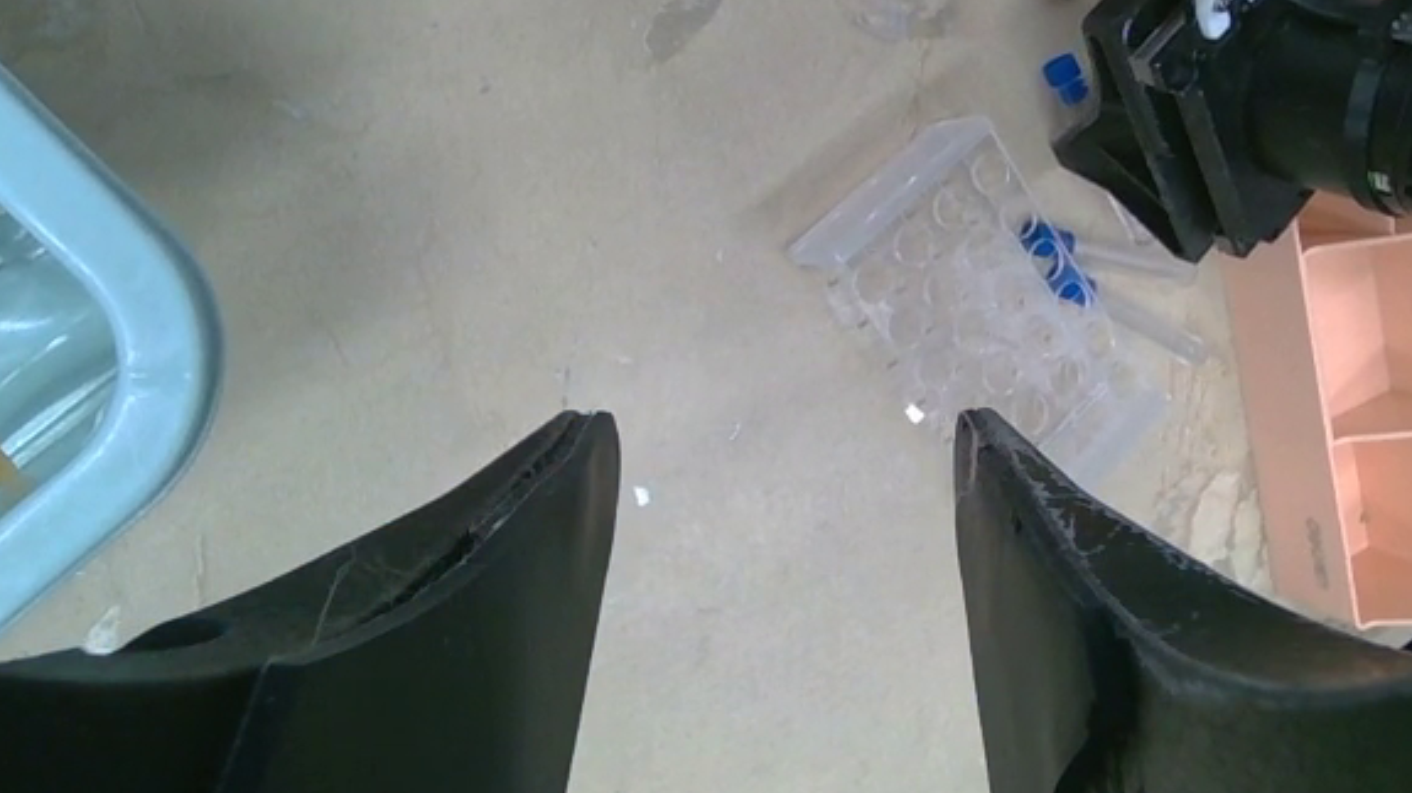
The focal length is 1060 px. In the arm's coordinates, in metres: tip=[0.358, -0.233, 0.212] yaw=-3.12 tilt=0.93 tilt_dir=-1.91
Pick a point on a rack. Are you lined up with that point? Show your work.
Rack: at (983, 298)
Where the gripper would land if lowered vertically: (534, 347)
Gap right in the image ≈ 0.163 m
Gap up in the image ≈ 0.015 m
Image right, in the arm's axes = (cos(yaw), sin(yaw)) = (cos(-3.12), sin(-3.12)) = (-1.000, -0.022)
Image up, in the arm's axes = (-sin(yaw), cos(yaw)) = (0.022, -1.000)
Move = gap right * image right + gap up * image up = 0.163 * (-1.000, -0.022) + 0.015 * (0.022, -1.000) = (-0.163, -0.019) m
Goal = tip + move = (0.358, -0.233) + (-0.163, -0.019) = (0.195, -0.252) m
Length of the move = sqrt((-0.163)^2 + (-0.019)^2) = 0.164 m
Lined up (within 0.02 m)? 0.164 >= 0.02, so no
